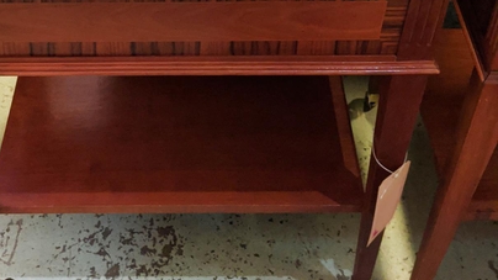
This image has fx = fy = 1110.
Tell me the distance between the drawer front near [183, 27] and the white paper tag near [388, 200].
The distance from the drawer front near [183, 27] to the white paper tag near [388, 200] is 35.6 cm.
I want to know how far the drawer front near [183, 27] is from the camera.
Along the camera's viewing axis, the drawer front near [183, 27] is 120.7 cm out.
